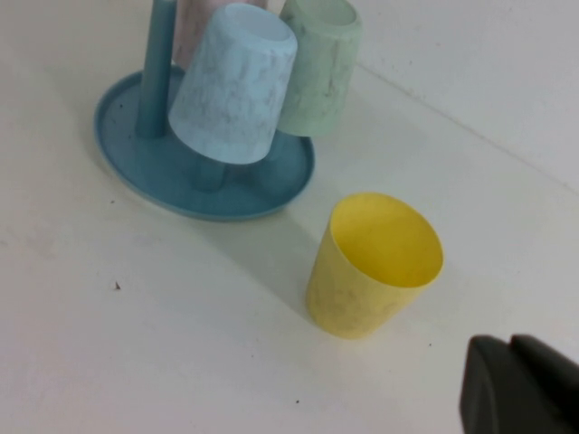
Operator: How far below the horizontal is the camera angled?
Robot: 45°.
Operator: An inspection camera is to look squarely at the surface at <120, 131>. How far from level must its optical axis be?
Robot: 89°.
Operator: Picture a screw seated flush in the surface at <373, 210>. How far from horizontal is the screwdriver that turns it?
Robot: 11°.
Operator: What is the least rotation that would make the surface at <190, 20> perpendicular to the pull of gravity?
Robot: 89°.
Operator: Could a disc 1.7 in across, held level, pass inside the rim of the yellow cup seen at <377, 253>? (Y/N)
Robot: Y.
